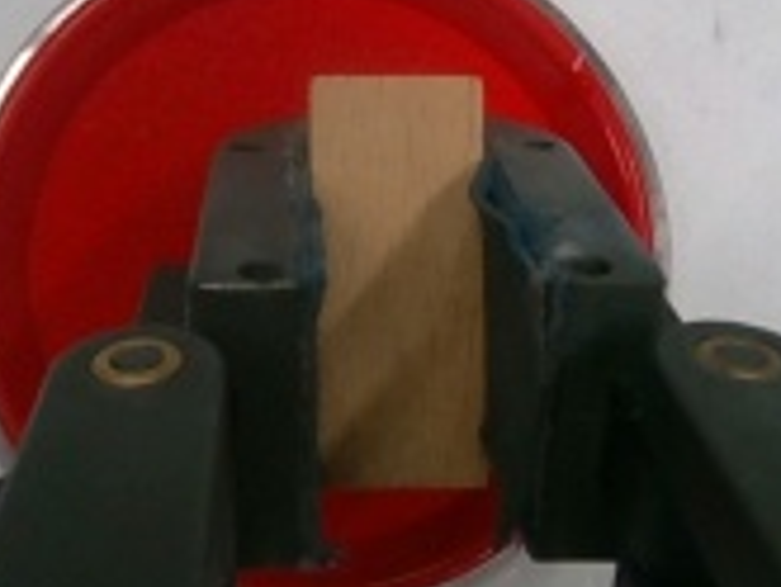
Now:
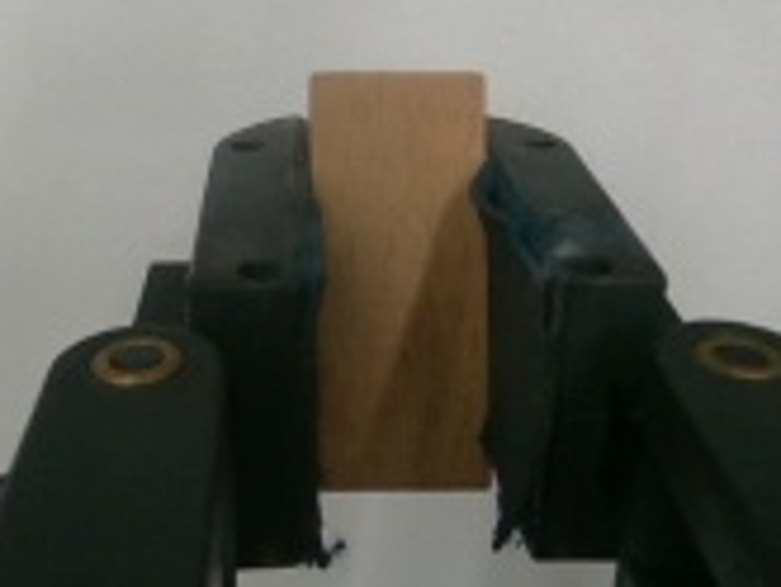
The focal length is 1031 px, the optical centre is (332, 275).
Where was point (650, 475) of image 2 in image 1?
on the gripper
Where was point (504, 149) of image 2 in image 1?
on the gripper
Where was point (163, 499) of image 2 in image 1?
on the gripper
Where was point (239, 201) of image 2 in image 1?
on the gripper
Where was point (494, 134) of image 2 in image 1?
on the gripper
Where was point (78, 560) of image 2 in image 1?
on the gripper
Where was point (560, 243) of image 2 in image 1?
on the gripper
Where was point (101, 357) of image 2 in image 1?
on the gripper
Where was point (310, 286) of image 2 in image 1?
on the gripper
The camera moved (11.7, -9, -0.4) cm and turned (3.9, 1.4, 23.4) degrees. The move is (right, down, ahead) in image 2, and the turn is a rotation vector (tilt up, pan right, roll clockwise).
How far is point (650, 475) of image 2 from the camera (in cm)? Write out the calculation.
Match in image 1: it moves with the camera, so can't triangulate
Depth ≈ 8.0 cm
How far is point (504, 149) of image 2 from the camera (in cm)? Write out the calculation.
Match in image 1: it moves with the camera, so can't triangulate
Depth ≈ 10.1 cm
